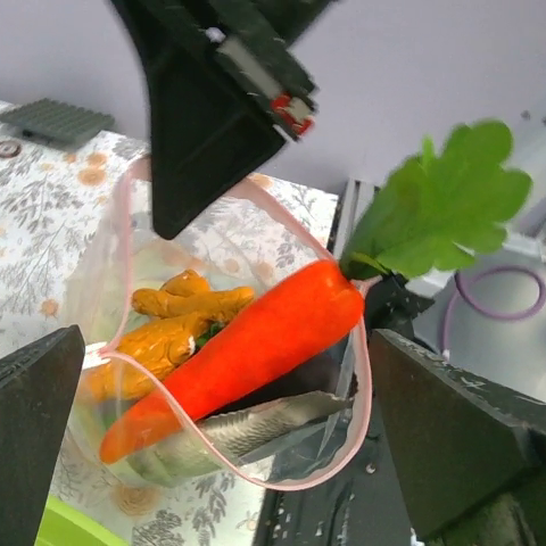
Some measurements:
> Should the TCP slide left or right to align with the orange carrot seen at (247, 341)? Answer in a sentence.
In this image, the orange carrot seen at (247, 341) sits on the gripper's right.
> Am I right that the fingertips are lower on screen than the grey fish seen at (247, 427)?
No.
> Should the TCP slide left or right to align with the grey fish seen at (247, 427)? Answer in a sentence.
In this image, the grey fish seen at (247, 427) sits on the gripper's right.
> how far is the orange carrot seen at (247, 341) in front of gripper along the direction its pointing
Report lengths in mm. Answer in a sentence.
Measured along the approach axis, the fingertips are short of the orange carrot seen at (247, 341) by 50 mm.
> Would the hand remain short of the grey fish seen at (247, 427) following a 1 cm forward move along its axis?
yes
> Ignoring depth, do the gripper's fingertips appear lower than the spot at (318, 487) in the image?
No.
